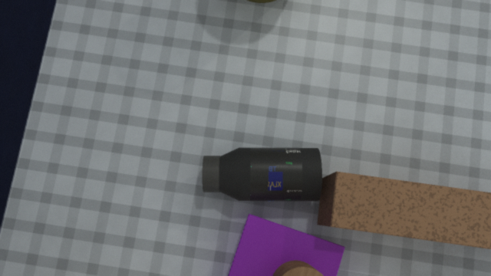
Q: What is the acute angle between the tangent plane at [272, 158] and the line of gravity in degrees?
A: 60
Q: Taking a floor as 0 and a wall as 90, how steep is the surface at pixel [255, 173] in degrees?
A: 4
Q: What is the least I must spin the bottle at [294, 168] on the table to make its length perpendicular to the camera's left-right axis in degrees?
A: 89
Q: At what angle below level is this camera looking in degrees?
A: 80
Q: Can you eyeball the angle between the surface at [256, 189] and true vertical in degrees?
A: 51
